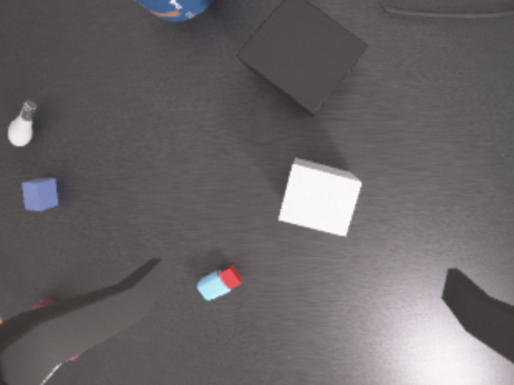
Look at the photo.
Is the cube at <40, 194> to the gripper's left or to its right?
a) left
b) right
a) left
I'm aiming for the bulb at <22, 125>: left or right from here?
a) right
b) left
b) left
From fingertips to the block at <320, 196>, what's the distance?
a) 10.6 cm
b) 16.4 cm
a) 10.6 cm
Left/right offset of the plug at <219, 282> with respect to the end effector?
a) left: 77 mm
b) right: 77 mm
a) left: 77 mm
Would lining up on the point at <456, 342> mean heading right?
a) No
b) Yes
b) Yes
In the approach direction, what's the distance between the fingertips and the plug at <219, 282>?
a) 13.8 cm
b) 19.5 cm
a) 13.8 cm
